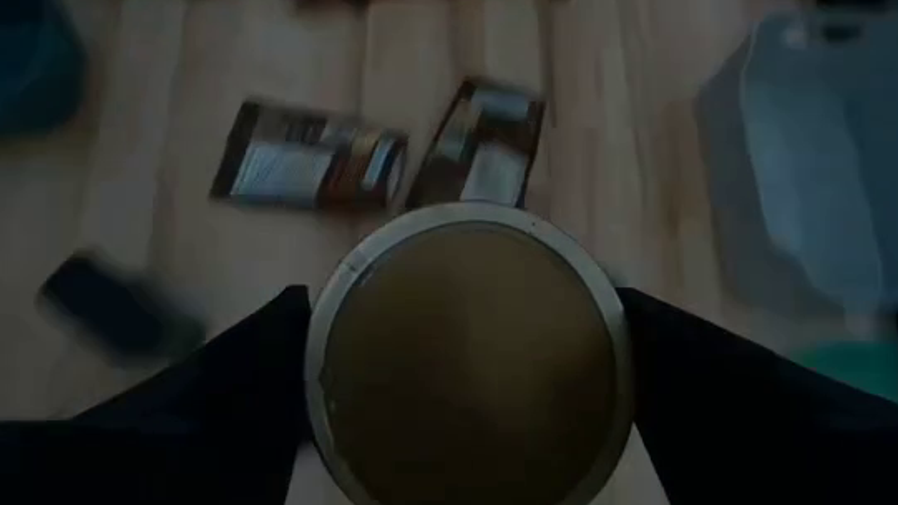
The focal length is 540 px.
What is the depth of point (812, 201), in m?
0.403
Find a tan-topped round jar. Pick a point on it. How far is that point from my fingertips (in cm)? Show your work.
Where the fingertips would meet: pixel (474, 308), depth: about 10.9 cm
Tan-topped round jar: pixel (465, 356), depth: about 9.2 cm
Ahead = object depth - fingertip depth = 9.2 - 10.9 = -1.7 cm
Right of the fingertips: about -0.3 cm
Down from the fingertips: about 0.5 cm
Distance = sqrt(ahead^2 + right^2 + down^2) = sqrt((-1.7)^2 + (-0.3)^2 + 0.5^2) = 1.8 cm
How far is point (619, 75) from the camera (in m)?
0.428
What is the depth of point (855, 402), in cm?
6.3
